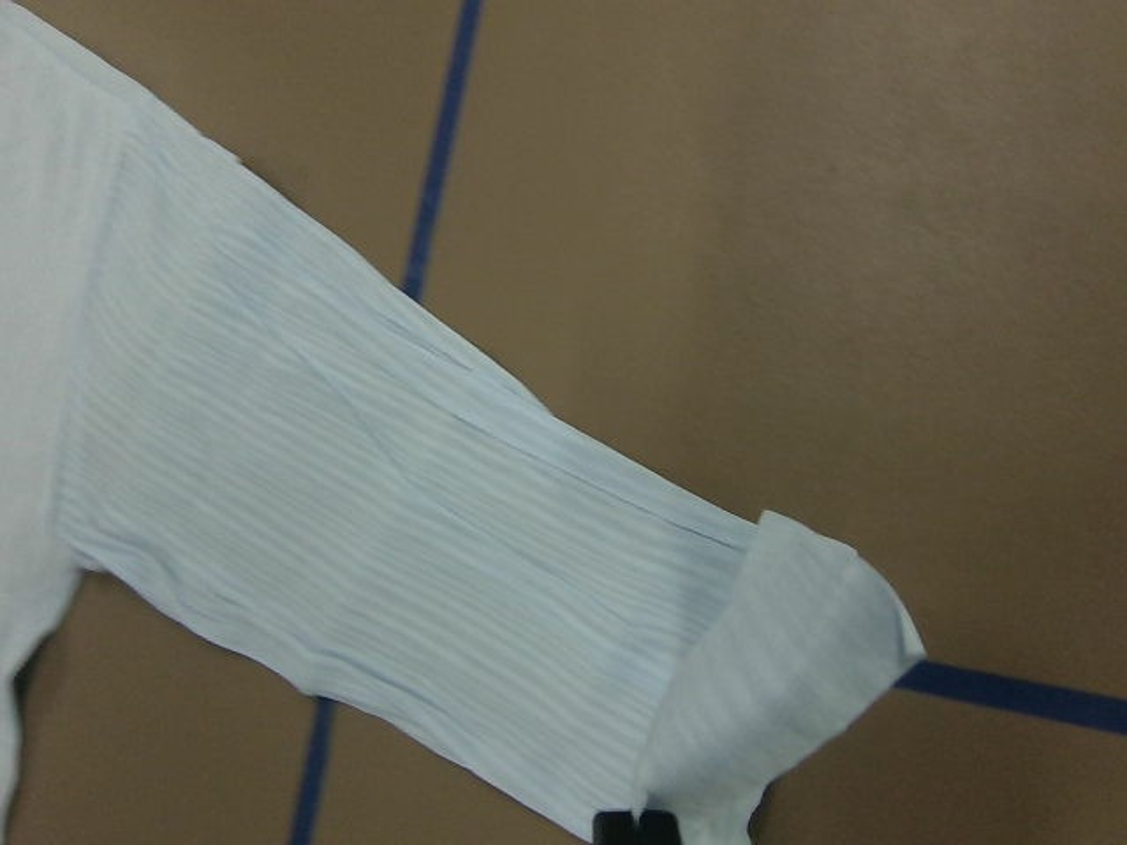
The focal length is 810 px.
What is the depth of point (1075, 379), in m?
0.26
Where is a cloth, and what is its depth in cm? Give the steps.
Location: (294, 462)
Edge pixels: (250, 655), (457, 337)
Span in pixels = √((457 - 250)² + (655 - 337)²) = 379 px
Physical span ≈ 15.0 cm
Depth = focal length × physical span / span in pixels = 810 × 15.0 / 379 = 32.1 cm
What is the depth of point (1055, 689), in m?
0.24
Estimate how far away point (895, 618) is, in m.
0.20
